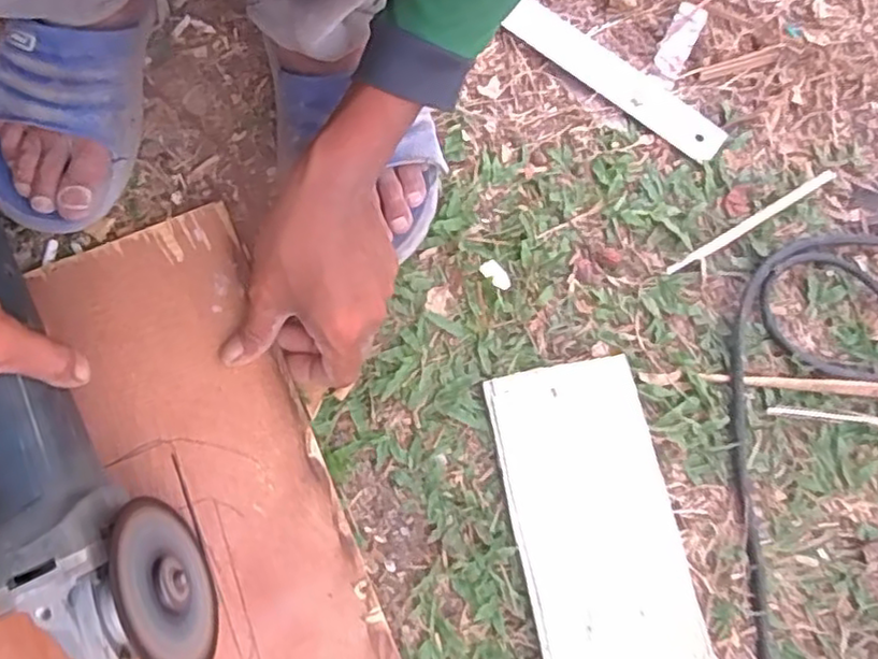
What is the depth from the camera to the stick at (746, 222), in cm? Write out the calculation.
Edges: (666, 275), (834, 172)
Actual size across the view ≈ 14.6 cm
Size in pixels = √((834 - 666)² + (275 - 172)²) = 197 px
Focal length ≈ 710 px
Depth = focal length × actual size / size in pixels = 710 × 14.6 / 197 = 52.6 cm
